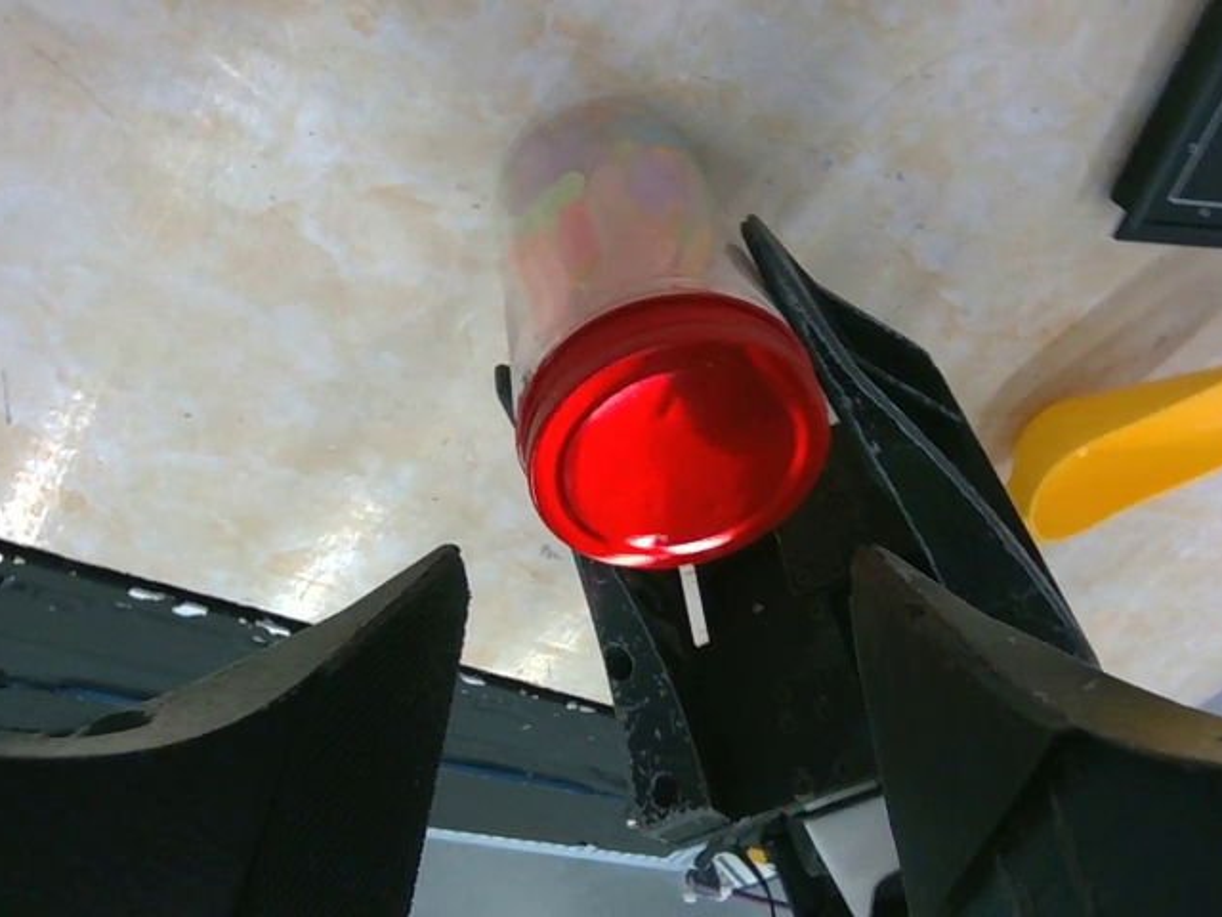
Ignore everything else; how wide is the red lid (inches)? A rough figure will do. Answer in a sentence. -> In reality, the red lid is 2 inches wide.
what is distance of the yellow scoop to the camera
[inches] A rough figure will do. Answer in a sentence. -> Relative to the camera, the yellow scoop sits at a depth of 14 inches.
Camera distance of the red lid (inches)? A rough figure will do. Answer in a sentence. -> The distance from the camera to the red lid comes out to 6 inches.
